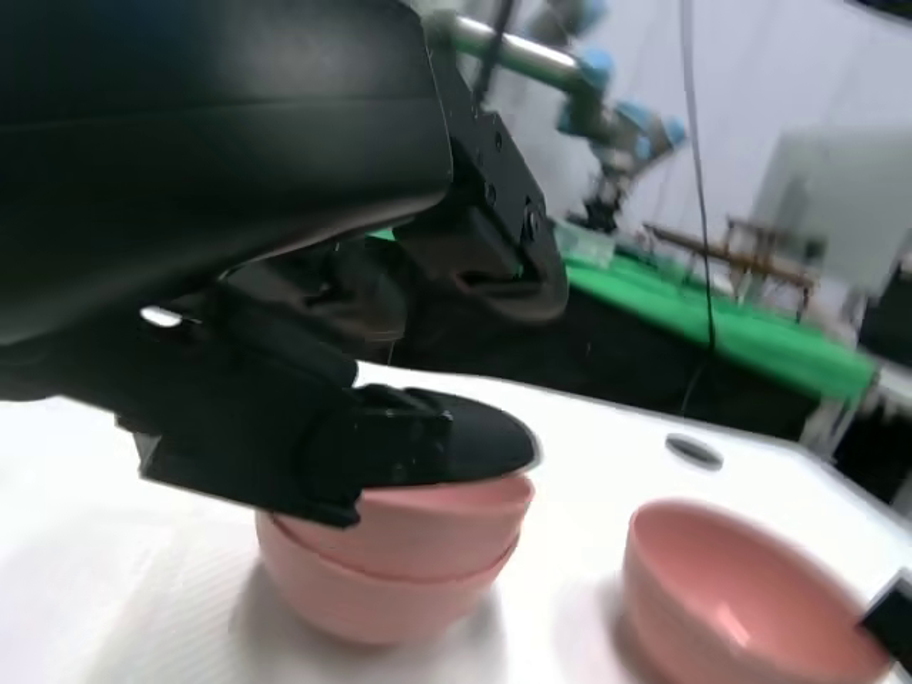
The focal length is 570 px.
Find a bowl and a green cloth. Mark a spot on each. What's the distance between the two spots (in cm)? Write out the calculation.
Bowl: pixel (727, 606), depth ≈ 32.0 cm
Green cloth: pixel (787, 349), depth ≈ 96.3 cm
Difference in the image plane ≈ 42.8 cm
Depth difference = 96.3 - 32.0 = 64.3 cm
Distance = √(difference in the image plane² + depth difference²) = √(42.8² + 64.3²) = 77.2 cm
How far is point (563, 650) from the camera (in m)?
0.271
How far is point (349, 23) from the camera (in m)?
0.071
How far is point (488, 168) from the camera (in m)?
0.107
